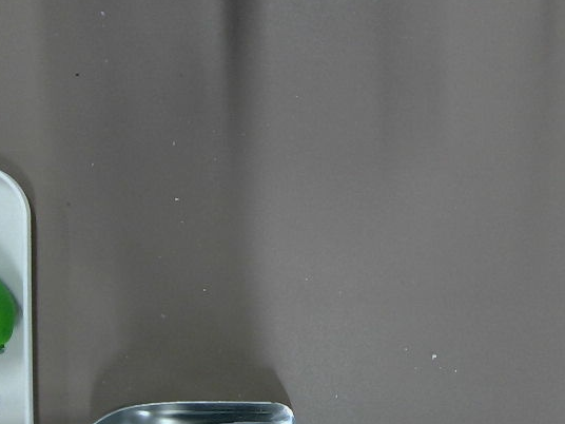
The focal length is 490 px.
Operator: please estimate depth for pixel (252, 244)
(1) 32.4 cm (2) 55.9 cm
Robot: (1) 32.4 cm
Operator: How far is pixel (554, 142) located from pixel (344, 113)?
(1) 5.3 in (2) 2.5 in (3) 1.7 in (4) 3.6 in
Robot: (1) 5.3 in
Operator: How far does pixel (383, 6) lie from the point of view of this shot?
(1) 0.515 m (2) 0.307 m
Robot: (2) 0.307 m
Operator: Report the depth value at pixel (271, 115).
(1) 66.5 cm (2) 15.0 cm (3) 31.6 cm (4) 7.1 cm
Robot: (3) 31.6 cm
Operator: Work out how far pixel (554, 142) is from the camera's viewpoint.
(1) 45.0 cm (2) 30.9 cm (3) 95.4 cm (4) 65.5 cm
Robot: (2) 30.9 cm
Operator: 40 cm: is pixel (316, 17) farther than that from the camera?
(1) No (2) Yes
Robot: (1) No
